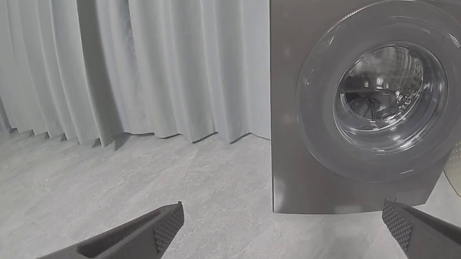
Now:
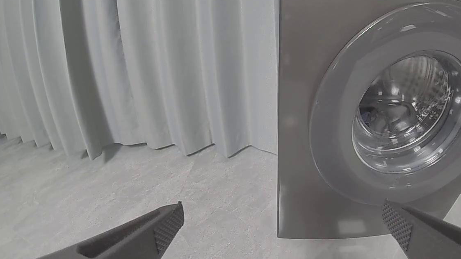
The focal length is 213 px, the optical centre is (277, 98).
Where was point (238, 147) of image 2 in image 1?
[239, 134]
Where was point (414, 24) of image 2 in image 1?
[383, 19]
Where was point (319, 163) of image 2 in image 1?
[305, 137]
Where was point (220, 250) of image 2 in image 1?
[221, 224]
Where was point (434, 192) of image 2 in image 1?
[417, 174]
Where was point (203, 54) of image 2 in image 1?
[207, 50]
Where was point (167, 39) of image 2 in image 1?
[175, 36]
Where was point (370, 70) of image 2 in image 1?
[343, 57]
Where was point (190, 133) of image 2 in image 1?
[195, 122]
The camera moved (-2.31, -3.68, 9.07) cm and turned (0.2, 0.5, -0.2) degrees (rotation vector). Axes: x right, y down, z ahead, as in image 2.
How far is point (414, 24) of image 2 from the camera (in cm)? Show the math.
Same point in image 1: (383, 19)
Lens distortion: too large to triangulate
Estimated depth ≈ 33.5 cm
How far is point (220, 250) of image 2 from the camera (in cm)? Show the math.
Same point in image 1: (221, 224)
Lens distortion: too large to triangulate
Estimated depth ≈ 57.0 cm
